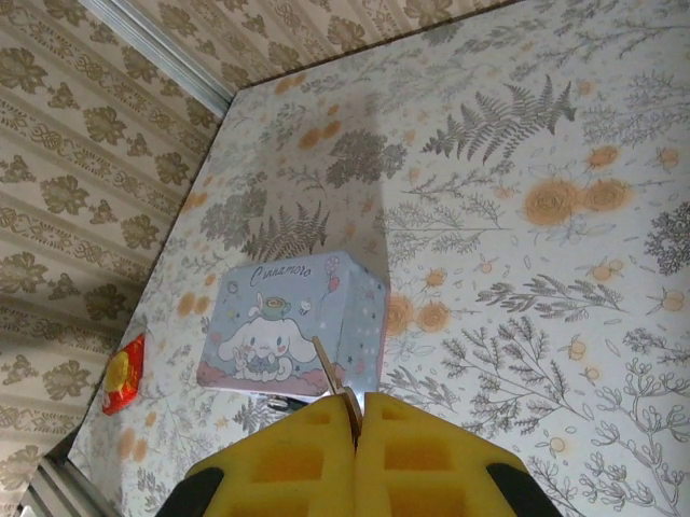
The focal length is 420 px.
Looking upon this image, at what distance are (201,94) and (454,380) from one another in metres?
0.774

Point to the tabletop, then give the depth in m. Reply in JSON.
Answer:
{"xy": [518, 322], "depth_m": 0.337}

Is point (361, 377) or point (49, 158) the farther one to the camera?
point (49, 158)

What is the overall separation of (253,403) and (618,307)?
365 mm

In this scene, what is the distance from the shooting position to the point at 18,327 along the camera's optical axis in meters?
0.655

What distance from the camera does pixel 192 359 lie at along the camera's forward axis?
1.851 feet

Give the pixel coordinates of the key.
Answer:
[330,372]

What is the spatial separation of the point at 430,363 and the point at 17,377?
66.9cm

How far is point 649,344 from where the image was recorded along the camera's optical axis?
0.920ft

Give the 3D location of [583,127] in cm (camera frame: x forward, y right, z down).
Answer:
(37.3, 21.1, -11.7)

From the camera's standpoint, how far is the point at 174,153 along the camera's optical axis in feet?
2.727

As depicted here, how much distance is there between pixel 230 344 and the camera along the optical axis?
1.359 ft

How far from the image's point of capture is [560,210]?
0.355m

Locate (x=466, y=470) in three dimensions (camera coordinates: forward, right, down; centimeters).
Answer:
(6.2, 1.7, 3.1)

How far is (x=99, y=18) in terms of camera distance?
2.346 ft

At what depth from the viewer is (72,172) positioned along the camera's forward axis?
0.700 metres

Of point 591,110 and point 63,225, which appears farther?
point 63,225

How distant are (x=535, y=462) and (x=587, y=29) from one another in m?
0.406

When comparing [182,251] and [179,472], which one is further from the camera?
[182,251]
